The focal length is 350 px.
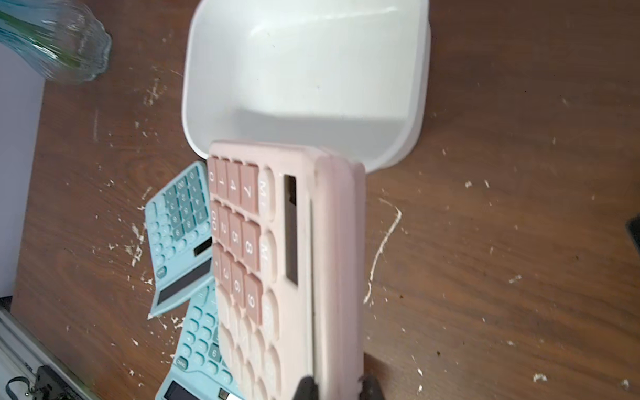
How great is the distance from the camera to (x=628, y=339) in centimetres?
23.8

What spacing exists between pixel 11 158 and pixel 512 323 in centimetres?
83.4

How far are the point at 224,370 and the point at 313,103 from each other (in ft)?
0.924

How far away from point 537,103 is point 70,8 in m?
0.598

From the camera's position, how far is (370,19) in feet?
1.047

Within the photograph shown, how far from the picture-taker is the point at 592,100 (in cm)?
25.0

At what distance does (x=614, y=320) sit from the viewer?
24.2 centimetres

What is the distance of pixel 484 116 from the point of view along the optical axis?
11.24 inches

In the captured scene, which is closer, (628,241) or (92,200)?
(628,241)

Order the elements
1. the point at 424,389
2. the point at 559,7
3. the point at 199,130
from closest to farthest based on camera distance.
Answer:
the point at 559,7 → the point at 424,389 → the point at 199,130

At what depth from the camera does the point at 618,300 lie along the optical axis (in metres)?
0.241

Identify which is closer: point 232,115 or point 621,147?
point 621,147

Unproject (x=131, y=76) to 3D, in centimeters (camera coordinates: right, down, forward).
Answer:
(-26.8, -16.5, 51.6)

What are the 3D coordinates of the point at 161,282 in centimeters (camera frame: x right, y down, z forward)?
(-19.0, 9.3, 43.4)

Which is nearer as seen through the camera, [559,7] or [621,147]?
[621,147]

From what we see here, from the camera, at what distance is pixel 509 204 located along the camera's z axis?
10.85 inches

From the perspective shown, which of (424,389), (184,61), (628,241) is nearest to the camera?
(628,241)

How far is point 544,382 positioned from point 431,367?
0.085 meters

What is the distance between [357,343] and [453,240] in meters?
0.239

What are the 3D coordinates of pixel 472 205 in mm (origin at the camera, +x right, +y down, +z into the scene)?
(127, 4, 289)

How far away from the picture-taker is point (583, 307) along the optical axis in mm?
251

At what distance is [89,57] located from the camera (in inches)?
20.81

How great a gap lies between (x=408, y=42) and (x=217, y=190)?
223 millimetres
